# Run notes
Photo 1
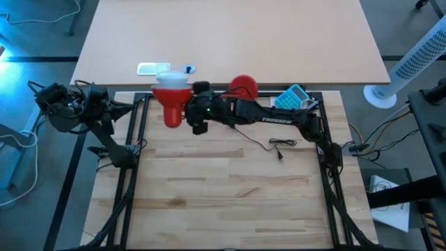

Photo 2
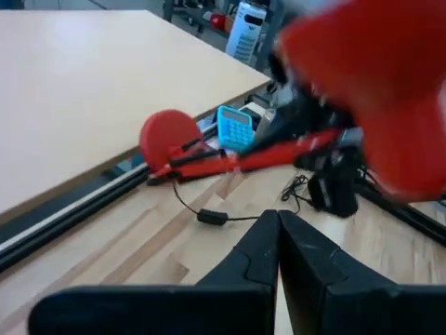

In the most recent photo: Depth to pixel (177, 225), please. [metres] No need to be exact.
0.59 metres
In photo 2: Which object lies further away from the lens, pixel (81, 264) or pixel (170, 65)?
Pixel (170, 65)
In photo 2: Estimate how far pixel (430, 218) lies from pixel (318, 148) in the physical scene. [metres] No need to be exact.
0.76 metres
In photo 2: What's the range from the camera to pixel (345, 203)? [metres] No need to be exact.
0.30 metres
